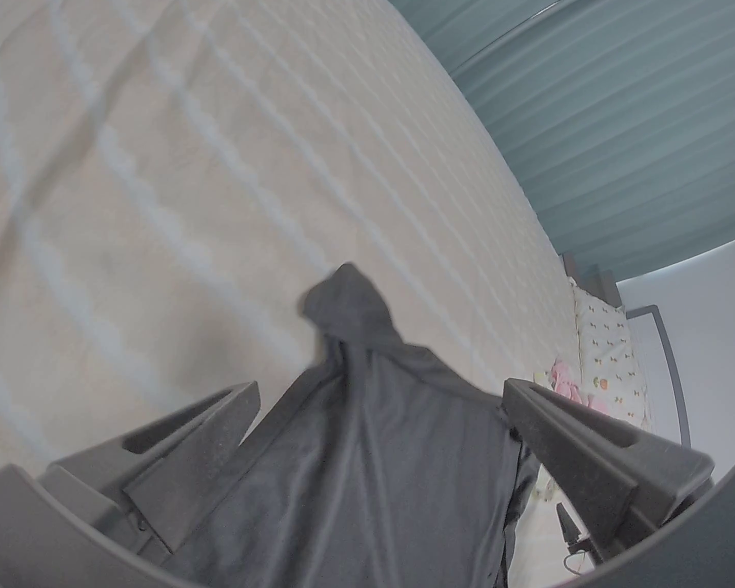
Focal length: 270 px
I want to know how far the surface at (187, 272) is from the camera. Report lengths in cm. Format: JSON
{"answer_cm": 15.6}
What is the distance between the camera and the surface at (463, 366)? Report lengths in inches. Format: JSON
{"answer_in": 13.3}
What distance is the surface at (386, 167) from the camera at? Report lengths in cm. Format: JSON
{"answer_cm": 32.8}
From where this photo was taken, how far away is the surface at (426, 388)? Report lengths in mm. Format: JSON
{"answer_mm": 271}
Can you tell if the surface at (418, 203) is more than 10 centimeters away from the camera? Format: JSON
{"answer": true}
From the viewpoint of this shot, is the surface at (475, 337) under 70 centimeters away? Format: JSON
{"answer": true}
